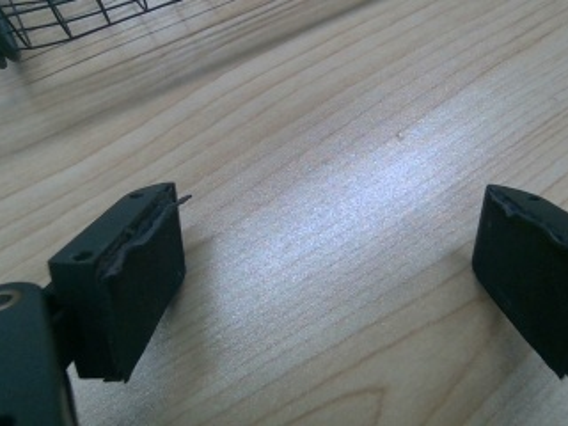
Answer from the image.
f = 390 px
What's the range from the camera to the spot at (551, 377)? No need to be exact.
3 inches.
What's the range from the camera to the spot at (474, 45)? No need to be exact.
5 inches.
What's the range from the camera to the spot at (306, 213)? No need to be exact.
4 inches.
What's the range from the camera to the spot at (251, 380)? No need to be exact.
4 inches.
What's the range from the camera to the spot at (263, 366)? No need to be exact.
4 inches.
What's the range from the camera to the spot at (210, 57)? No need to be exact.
5 inches.
